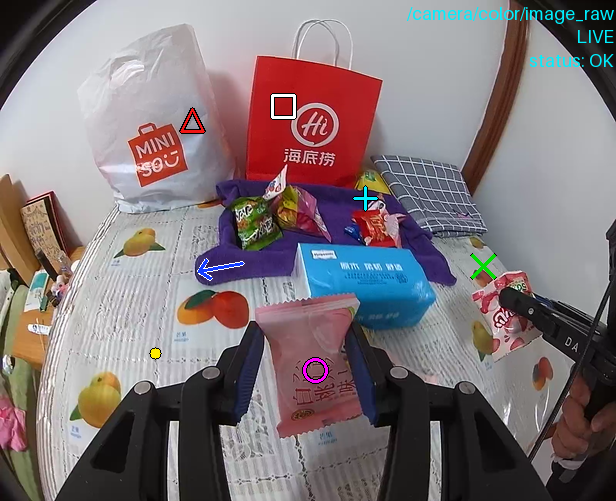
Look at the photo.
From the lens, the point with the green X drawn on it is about 41.7 cm away.
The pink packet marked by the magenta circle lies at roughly 10.6 cm from the camera.
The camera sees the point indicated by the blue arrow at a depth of 25.9 cm.
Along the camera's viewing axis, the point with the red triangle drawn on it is 27.4 cm out.
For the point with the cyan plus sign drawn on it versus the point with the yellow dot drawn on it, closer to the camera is the point with the yellow dot drawn on it.
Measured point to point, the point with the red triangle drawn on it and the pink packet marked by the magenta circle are 35.8 cm apart.
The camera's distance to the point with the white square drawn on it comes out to 32.6 cm.
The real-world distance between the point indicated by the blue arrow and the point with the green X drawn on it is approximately 54.8 cm.
